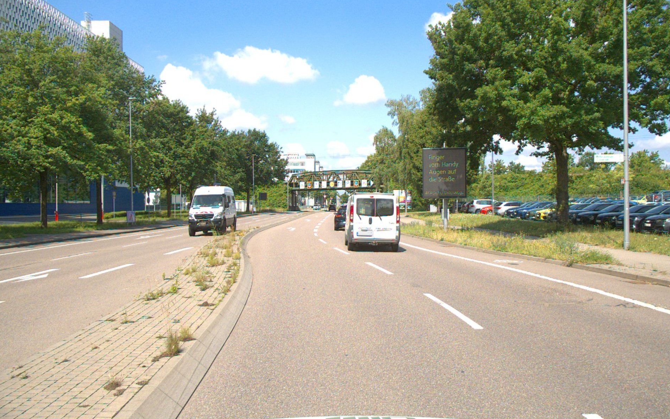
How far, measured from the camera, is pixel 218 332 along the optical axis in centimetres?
637

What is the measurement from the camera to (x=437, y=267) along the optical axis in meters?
15.2

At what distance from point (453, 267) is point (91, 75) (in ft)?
139

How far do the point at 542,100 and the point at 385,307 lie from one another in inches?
720

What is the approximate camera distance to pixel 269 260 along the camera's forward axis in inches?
640

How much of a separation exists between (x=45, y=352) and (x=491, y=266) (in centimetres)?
1198

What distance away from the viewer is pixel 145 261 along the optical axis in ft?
56.0

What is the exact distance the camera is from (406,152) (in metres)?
65.9

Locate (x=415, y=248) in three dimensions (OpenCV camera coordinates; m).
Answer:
(3.23, 1.47, 22.68)

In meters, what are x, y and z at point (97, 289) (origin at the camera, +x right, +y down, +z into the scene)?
(-4.67, 1.49, 11.22)

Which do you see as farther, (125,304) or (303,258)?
(303,258)

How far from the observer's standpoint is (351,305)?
8.90 meters

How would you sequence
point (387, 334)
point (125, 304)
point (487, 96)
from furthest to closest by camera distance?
point (487, 96) > point (125, 304) > point (387, 334)

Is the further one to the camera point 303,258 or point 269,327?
point 303,258

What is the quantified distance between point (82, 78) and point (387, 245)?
3258 cm

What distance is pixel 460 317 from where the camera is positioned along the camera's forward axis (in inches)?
314

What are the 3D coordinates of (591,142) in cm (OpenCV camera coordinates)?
(1143, -284, 2525)

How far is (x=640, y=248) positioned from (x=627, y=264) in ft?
14.9

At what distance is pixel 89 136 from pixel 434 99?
23.7 m

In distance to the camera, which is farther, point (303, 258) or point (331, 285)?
point (303, 258)

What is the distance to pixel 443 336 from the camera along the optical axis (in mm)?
6831

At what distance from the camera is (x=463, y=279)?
40.9ft

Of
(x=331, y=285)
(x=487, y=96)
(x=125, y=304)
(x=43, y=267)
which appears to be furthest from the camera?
(x=487, y=96)
